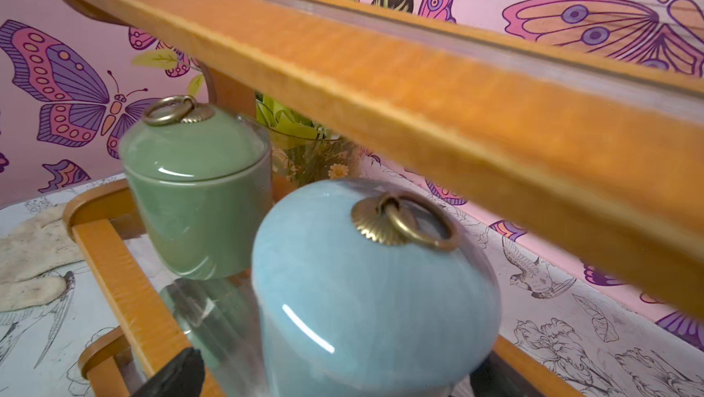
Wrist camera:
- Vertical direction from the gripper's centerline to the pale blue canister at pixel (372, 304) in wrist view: Up.
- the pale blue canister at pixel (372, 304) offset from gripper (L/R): Right 1 cm.
